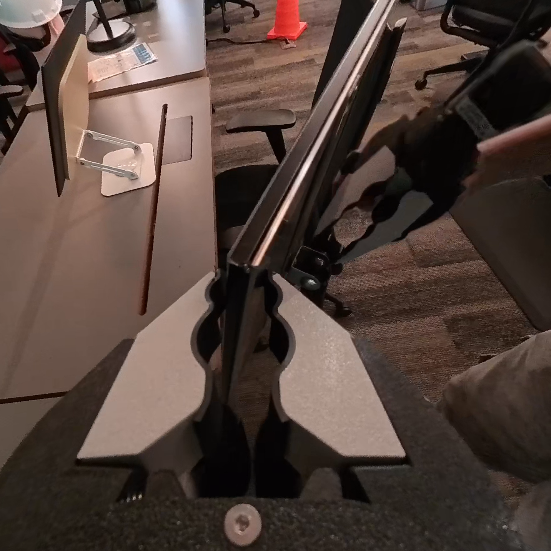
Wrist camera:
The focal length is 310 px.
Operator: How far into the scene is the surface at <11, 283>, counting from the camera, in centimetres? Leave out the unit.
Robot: 72.1
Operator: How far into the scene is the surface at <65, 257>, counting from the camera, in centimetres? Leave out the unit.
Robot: 76.7
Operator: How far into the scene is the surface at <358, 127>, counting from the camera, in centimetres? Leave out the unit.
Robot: 67.2
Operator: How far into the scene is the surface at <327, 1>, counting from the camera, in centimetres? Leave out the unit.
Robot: 358.5
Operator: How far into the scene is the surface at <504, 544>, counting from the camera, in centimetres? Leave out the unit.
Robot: 5.0
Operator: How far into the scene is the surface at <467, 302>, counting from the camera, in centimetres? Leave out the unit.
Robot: 139.4
